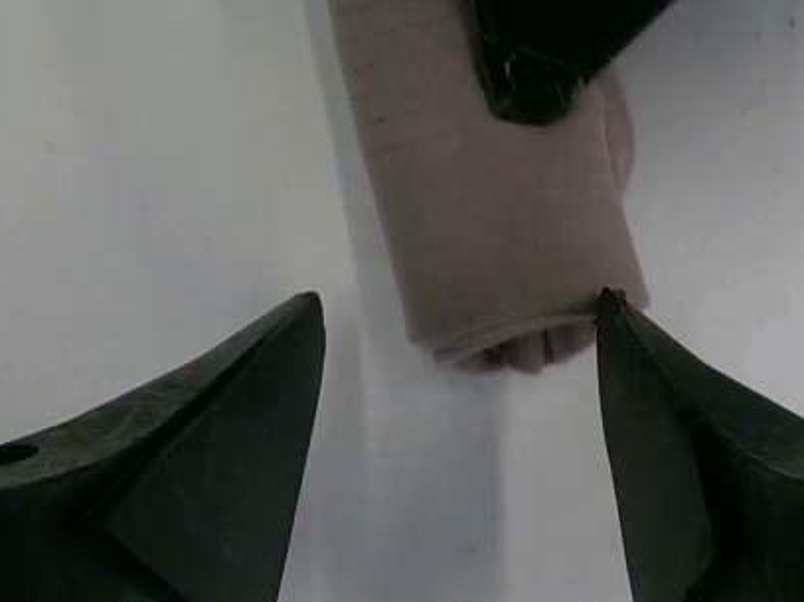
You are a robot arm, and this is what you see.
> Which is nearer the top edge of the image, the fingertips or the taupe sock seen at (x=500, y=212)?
the taupe sock seen at (x=500, y=212)
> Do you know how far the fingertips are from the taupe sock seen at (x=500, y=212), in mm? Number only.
21
